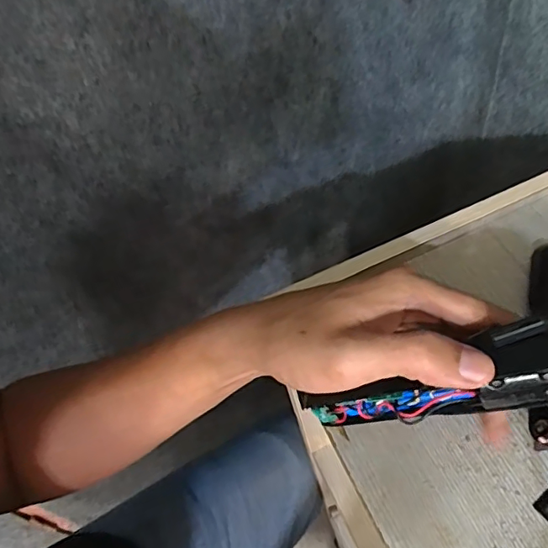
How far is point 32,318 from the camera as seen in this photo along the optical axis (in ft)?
1.995

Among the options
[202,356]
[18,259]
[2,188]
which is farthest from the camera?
[18,259]

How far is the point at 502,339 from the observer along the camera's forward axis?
23.3 centimetres

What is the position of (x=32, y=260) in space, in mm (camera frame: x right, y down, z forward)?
(-224, -12, 549)

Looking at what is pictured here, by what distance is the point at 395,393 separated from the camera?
0.258m

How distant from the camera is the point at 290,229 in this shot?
25.68 inches

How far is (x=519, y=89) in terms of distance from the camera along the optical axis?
517mm

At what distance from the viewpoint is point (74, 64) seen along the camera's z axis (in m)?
0.435

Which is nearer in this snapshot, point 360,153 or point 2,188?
point 2,188

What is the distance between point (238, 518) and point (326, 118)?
45.5cm

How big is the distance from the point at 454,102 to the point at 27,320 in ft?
1.789

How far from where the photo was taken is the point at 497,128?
569mm

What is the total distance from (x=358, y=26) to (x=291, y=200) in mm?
202

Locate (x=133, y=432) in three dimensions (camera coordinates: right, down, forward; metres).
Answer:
(-0.090, 0.106, 0.368)

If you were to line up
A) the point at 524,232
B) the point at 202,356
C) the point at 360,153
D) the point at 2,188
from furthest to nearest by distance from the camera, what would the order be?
the point at 360,153 > the point at 2,188 > the point at 524,232 > the point at 202,356

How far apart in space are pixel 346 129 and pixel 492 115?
0.542ft

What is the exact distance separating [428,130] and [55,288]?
1.518ft

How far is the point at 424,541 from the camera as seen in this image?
25.8cm

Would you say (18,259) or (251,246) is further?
(251,246)

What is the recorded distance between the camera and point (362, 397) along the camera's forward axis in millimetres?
261

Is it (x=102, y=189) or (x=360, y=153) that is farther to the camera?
(x=360, y=153)

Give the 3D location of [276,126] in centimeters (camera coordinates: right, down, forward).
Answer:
(0.8, -14.9, 54.8)

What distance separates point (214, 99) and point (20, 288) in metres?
0.271
